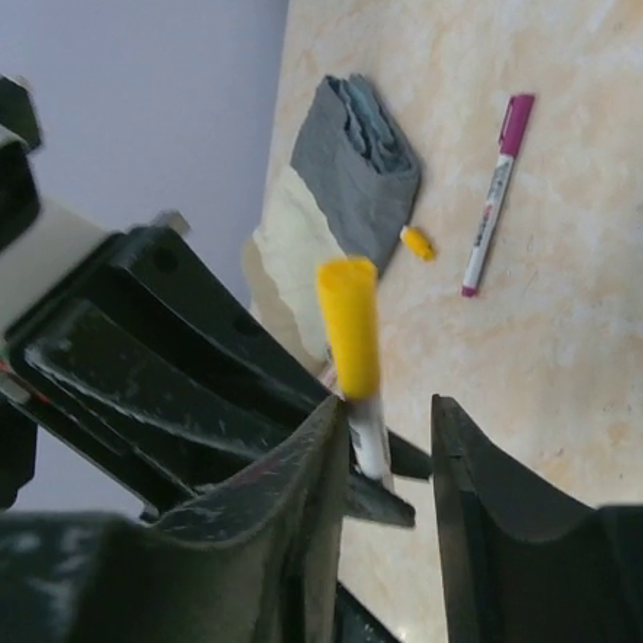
Since the yellow cap at [346, 280] won't move, the magenta-capped pen at [521, 102] must go to the left in the image to meet it.
Vertical direction of the magenta-capped pen at [521, 102] from the yellow cap at [346, 280] in the frame: up
the magenta-capped pen at [521, 102] is the destination; in depth from the camera, the yellow cap at [346, 280] goes farther
